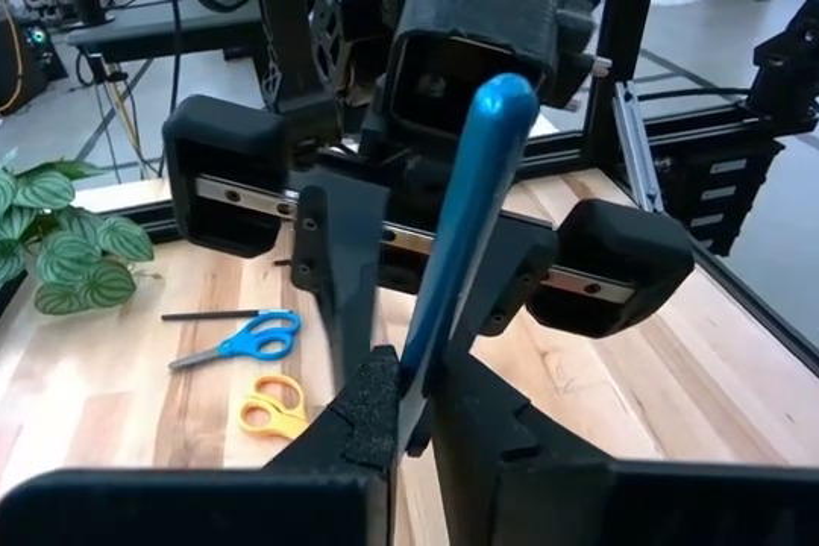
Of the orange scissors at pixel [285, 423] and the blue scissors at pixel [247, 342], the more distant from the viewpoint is the blue scissors.
